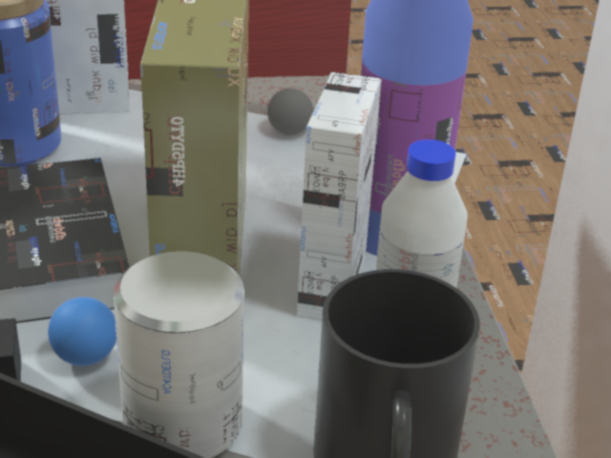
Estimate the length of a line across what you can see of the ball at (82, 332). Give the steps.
Physical size ≈ 4.4 cm
Endpoints: (82, 297), (82, 365)
Size in the image = 365 - 297 = 68 px
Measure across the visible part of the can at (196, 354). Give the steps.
Physical size ≈ 7.2 cm
Endpoints: (117, 354), (242, 354)
Size in the image = 242 - 117 = 125 px
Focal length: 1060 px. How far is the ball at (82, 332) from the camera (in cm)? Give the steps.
Depth = focal length · physical size / size in the image = 1060 · 4.4 / 68 = 68.6 cm
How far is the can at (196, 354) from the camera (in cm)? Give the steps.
Depth = focal length · physical size / size in the image = 1060 · 7.2 / 125 = 61.1 cm
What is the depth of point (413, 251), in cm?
68.0
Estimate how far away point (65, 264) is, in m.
0.747
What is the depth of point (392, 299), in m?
0.638
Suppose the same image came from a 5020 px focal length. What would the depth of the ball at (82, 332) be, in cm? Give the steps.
Depth = focal length · physical size / size in the image = 5020 · 4.4 / 68 = 324.8 cm
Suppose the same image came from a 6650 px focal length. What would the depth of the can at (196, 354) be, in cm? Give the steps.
Depth = focal length · physical size / size in the image = 6650 · 7.2 / 125 = 383.0 cm
